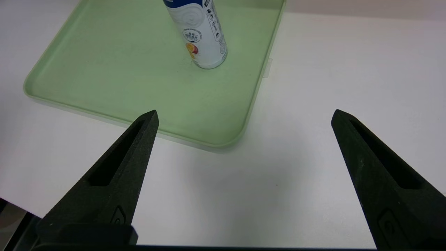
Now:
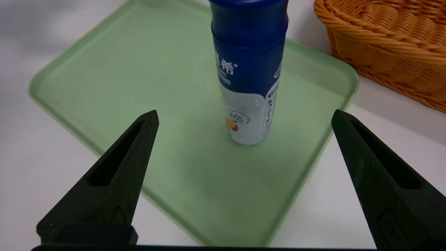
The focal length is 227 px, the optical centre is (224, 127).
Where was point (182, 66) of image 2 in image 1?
[145, 31]
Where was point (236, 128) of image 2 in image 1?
[196, 50]
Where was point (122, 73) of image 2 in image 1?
[97, 53]
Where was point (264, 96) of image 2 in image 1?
[201, 4]
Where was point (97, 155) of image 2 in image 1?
[99, 117]
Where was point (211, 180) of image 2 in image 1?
[193, 101]
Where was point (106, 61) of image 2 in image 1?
[81, 49]
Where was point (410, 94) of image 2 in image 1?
out of view
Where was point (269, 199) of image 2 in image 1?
[240, 98]
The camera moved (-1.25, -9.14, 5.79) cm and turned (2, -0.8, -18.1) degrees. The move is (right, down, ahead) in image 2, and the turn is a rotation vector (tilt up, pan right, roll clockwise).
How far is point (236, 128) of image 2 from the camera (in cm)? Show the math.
In image 1: (196, 50)
Lens distortion: small
With the camera's turn undone = (196, 50) rotated by (-2, 0.8, 18.1) degrees = (223, 54)
Shift in y = 54 − 128 = -74 px
Pixels from centre = 54 − 127 = -73 px
Depth = (focal length × move down − pixels from centre × move ahead) ÷ shift = (227 × (-9.14) − (-73) × 5.79) ÷ (-74) = (-2074.78 − (-422.67)) ÷ (-74) = -1652.11 ÷ (-74) = 22.3 cm
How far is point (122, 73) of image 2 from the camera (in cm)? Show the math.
In image 1: (97, 53)
Lens distortion: small
With the camera's turn undone = (97, 53) rotated by (-2, 0.8, 18.1) degrees = (130, 28)
Shift in y = 28 − 73 = -45 px
Pixels from centre = 28 − 127 = -99 px
Depth = (focal length × move down − pixels from centre × move ahead) ÷ shift = (227 × (-9.14) − (-99) × 5.79) ÷ (-45) = (-2074.78 − (-573.21)) ÷ (-45) = -1501.57 ÷ (-45) = 33.4 cm
